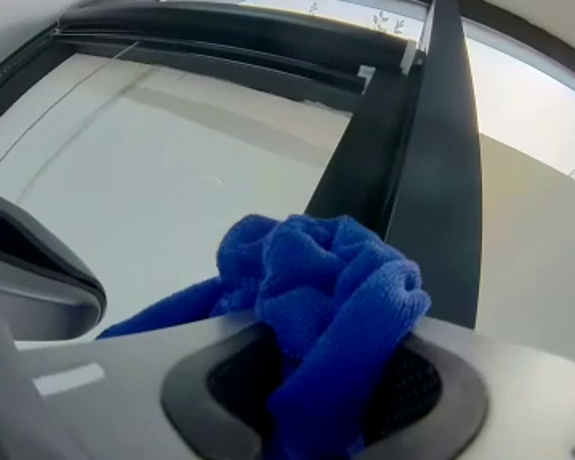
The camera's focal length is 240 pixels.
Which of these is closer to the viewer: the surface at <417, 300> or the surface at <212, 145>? the surface at <417, 300>
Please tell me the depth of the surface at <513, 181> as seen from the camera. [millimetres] 242 mm
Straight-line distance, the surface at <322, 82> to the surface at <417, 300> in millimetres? 239 mm
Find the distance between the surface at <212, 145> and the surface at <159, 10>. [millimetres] 258 mm
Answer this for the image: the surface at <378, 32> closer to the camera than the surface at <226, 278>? no
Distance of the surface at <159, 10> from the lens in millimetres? 273 mm
